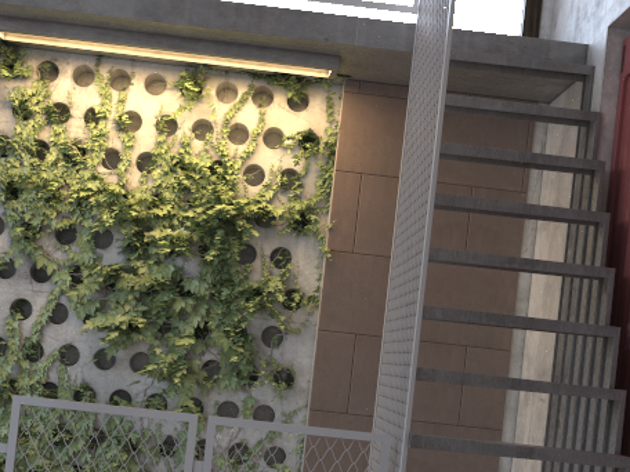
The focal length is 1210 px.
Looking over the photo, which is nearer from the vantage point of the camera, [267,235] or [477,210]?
[477,210]

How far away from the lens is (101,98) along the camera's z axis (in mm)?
7804

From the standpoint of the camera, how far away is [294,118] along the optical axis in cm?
785

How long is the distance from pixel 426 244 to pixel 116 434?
310cm

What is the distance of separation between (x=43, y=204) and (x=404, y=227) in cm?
255

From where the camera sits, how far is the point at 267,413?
25.8 feet

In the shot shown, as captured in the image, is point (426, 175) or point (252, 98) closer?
point (426, 175)

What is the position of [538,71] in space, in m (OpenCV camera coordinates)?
(1.25, -0.92, 6.93)

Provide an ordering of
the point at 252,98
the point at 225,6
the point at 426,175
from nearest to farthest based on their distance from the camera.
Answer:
1. the point at 426,175
2. the point at 225,6
3. the point at 252,98

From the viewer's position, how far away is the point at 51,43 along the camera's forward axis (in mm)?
7485

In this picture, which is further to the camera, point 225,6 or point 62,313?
point 62,313

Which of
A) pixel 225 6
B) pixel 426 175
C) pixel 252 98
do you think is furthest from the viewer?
pixel 252 98

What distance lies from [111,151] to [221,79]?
0.85 metres

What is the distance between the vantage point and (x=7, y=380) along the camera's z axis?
7.57 metres

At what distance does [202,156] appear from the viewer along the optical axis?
25.5 feet

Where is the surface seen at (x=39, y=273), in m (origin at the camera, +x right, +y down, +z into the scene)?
(-1.79, 0.25, 7.86)

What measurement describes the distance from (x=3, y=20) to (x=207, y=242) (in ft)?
5.85

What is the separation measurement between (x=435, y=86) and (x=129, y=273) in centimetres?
279

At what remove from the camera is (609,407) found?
564 centimetres

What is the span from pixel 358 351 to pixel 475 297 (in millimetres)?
814

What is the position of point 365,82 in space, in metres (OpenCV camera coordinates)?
(0.32, -0.96, 7.72)

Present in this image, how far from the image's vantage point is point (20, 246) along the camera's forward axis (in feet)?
25.1

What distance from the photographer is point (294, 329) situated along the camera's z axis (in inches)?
304
